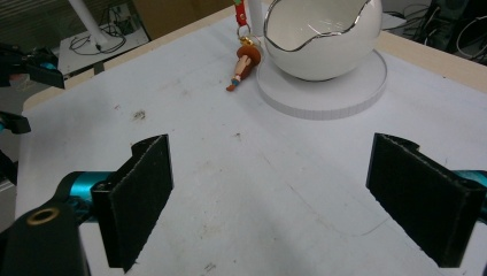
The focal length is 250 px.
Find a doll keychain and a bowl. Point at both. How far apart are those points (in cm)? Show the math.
Doll keychain: at (249, 54), depth: about 35.9 cm
Bowl: at (317, 39), depth: about 24.5 cm
Difference across the image: about 6.8 cm
Depth difference = 35.9 - 24.5 = 11.4 cm
Distance = sqrt(difference across the image^2 + depth difference^2) = sqrt(6.8^2 + 11.4^2) = 13.3 cm
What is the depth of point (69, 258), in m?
0.045
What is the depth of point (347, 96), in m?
0.287
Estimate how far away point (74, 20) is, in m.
2.228
